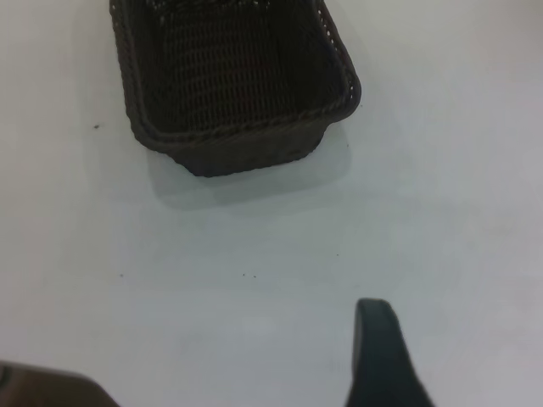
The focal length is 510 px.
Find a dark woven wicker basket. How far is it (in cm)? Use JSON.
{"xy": [236, 84], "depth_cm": 55.0}
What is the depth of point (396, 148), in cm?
52.4
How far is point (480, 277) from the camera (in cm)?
45.6
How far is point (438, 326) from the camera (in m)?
0.434
